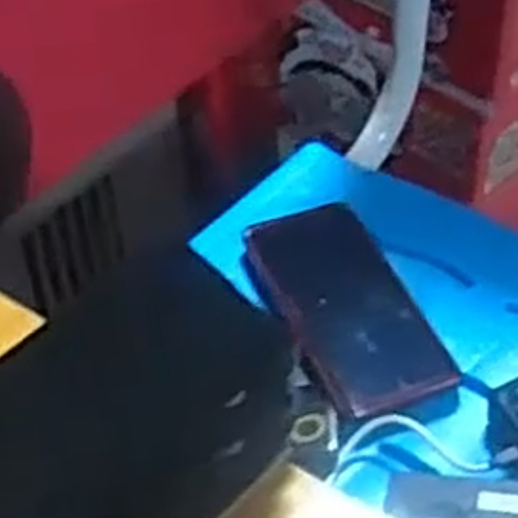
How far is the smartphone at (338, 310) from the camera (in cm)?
70.6
